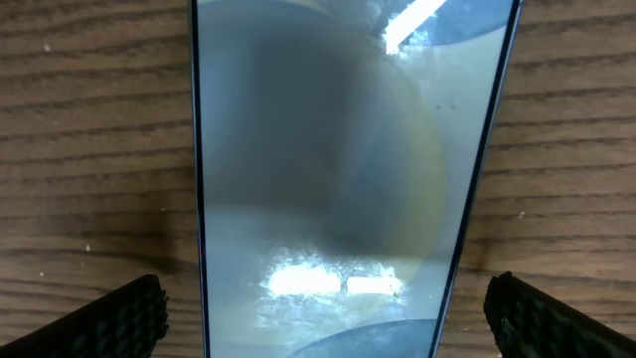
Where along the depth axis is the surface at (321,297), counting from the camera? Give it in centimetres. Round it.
10

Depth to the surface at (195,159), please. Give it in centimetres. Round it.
9

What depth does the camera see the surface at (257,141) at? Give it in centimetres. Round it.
9

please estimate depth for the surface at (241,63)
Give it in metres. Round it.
0.08

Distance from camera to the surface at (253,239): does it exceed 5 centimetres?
yes

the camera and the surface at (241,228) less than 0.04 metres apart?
no

